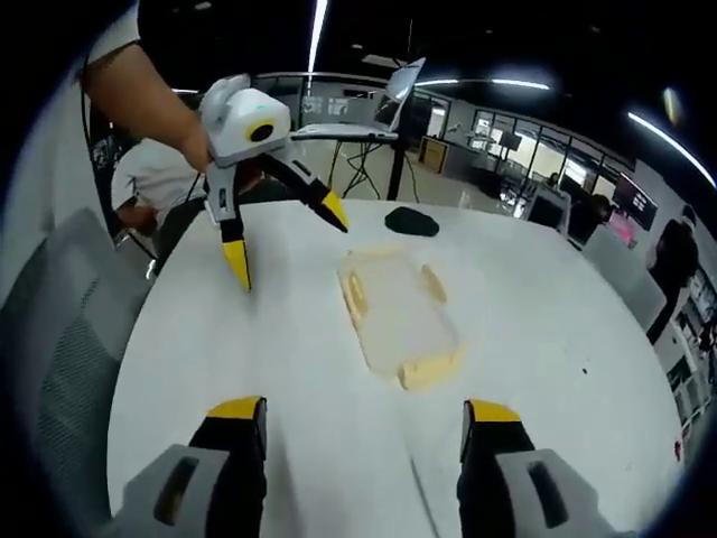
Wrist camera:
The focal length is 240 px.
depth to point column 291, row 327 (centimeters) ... 23.3
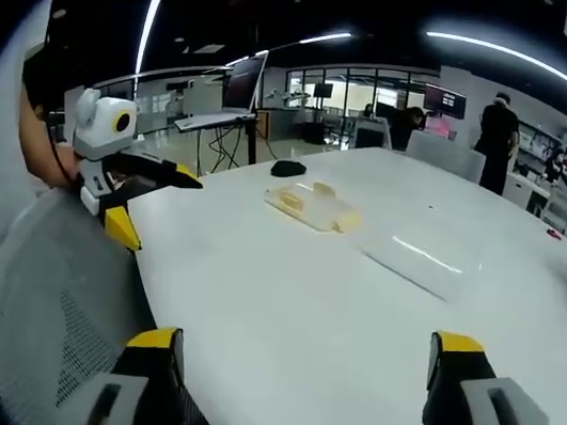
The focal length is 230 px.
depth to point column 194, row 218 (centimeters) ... 40.7
